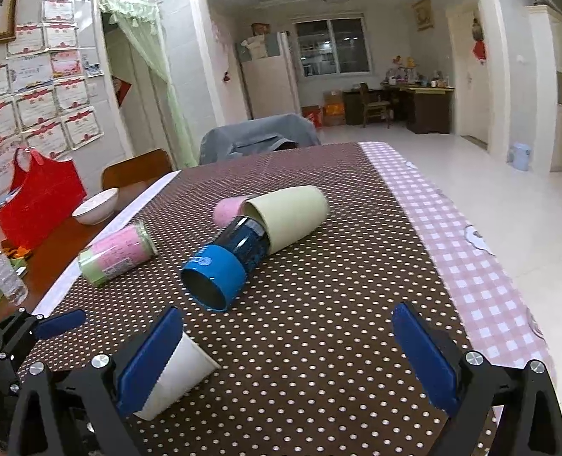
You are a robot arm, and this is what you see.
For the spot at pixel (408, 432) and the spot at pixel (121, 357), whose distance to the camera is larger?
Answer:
the spot at pixel (408, 432)
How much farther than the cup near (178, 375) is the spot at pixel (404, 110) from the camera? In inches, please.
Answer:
roughly 134.1 in
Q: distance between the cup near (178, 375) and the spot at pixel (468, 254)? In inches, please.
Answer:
roughly 13.5 in
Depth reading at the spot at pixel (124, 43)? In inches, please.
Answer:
roughly 65.1 in
